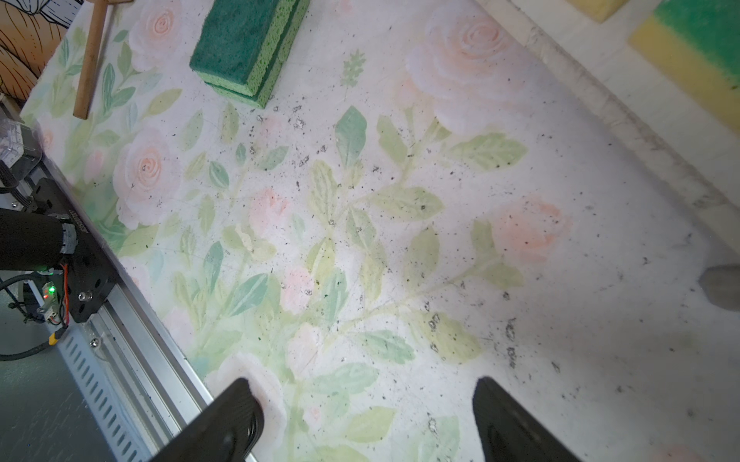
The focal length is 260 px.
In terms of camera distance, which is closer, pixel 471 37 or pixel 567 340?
pixel 567 340

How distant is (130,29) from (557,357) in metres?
0.581

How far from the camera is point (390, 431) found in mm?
198

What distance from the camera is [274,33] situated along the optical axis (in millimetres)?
240

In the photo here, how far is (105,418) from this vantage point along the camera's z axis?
0.281 metres

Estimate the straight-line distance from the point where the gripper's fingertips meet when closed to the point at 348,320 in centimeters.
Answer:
12.3

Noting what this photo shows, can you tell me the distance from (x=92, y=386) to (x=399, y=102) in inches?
17.15

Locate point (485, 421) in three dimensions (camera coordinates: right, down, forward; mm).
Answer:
(40, 54, 84)

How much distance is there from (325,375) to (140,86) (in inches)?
15.62

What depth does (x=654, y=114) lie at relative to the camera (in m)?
0.120

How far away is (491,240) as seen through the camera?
0.193 metres

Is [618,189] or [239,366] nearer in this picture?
[618,189]

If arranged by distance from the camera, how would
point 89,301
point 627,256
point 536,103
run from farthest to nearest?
point 89,301 > point 536,103 > point 627,256

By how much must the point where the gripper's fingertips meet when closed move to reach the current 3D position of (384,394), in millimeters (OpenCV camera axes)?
(17, 60, 108)

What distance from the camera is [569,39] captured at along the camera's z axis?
133 millimetres

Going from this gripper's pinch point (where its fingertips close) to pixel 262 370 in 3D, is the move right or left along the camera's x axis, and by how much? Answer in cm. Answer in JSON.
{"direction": "left", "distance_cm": 9.0}

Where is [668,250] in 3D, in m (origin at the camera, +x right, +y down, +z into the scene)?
(0.193, 0.003, 0.164)

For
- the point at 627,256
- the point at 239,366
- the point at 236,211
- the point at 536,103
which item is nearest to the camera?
the point at 627,256

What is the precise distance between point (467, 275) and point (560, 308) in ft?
0.205

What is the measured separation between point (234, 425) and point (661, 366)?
9.35 inches

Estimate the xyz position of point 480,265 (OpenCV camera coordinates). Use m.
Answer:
(0.087, 0.015, 0.193)

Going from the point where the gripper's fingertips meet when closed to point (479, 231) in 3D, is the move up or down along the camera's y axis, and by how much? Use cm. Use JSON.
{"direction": "up", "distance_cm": 5.9}

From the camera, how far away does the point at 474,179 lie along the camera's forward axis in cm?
20.1

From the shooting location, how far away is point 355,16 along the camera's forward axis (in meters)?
0.248

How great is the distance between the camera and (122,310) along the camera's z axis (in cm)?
29.5

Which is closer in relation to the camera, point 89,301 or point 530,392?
point 530,392

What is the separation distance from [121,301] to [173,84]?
0.807ft
